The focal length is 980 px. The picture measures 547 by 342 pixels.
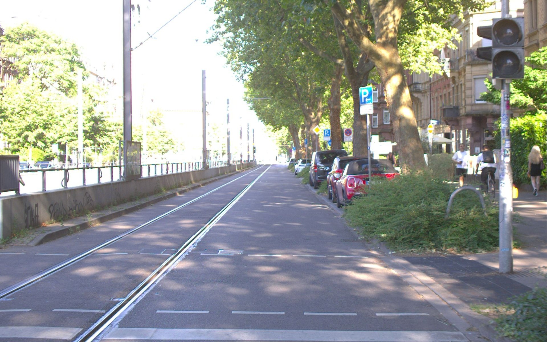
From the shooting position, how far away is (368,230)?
56.3 ft

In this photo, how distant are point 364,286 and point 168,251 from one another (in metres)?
4.58

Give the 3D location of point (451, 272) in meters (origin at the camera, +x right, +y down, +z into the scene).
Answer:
(2.22, 1.29, 12.09)

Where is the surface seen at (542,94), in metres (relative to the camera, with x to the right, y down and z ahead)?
(10.39, -2.79, 37.40)

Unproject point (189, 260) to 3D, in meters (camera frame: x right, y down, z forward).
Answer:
(-1.13, 1.27, 13.43)

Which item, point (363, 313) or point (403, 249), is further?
point (403, 249)

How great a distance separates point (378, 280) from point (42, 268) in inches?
167

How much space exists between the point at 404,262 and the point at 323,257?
3.98ft

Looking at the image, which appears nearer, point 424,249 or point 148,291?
point 148,291

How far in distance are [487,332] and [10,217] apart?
10398 mm

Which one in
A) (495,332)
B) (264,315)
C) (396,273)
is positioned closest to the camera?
(495,332)

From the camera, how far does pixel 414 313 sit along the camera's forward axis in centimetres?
891

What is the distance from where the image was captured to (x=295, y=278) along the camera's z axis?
11610mm

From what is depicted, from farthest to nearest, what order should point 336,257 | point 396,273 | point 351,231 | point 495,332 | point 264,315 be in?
point 351,231, point 336,257, point 396,273, point 264,315, point 495,332

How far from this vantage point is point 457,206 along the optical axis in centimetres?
1509

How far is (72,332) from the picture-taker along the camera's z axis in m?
7.74

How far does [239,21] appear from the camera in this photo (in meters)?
49.3

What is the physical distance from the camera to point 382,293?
34.1 ft

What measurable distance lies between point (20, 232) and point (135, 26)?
49.1 feet

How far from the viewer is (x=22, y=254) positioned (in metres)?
14.0

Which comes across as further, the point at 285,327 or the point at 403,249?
the point at 403,249

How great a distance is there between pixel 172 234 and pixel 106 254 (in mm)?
4126

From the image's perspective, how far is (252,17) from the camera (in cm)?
4550
